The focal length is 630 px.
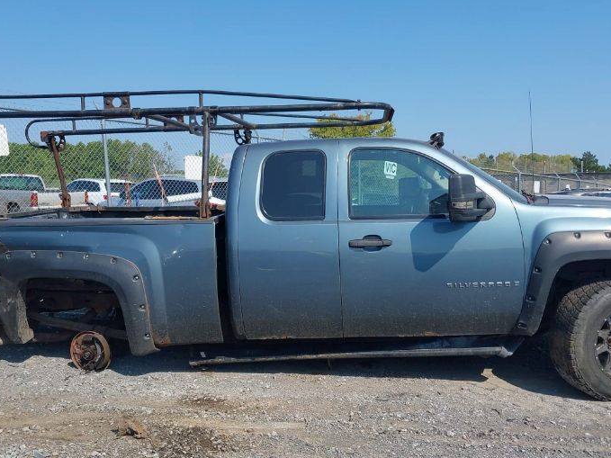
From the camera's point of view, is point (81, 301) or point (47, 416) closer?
point (47, 416)

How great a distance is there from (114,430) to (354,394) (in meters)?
1.68

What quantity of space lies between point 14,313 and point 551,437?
13.0 ft

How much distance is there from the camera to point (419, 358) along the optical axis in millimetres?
5409

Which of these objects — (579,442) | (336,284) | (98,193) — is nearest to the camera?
(579,442)

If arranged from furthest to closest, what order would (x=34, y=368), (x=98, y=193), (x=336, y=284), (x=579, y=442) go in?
1. (x=98, y=193)
2. (x=34, y=368)
3. (x=336, y=284)
4. (x=579, y=442)

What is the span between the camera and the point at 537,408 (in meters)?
4.33

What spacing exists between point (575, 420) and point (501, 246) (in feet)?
4.02

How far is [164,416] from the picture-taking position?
4.31 metres

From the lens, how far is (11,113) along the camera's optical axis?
5.13m

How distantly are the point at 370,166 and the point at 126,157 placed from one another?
24.7 ft

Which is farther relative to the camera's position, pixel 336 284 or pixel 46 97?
pixel 46 97

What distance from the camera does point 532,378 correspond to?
4.92 metres

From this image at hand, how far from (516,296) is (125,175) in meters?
8.52

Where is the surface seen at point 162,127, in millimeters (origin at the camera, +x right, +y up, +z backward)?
(-1315, 935, -5782)

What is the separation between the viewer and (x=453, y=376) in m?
4.97

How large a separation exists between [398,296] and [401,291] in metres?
0.05

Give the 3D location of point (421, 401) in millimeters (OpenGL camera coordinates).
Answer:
(818, -1217, -4452)

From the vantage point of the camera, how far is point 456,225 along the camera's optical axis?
445 centimetres

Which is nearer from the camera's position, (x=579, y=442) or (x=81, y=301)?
(x=579, y=442)

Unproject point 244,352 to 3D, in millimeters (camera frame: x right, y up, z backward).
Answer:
(-480, -966, -4945)

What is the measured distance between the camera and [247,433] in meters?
4.04

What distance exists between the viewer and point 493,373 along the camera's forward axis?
503 cm
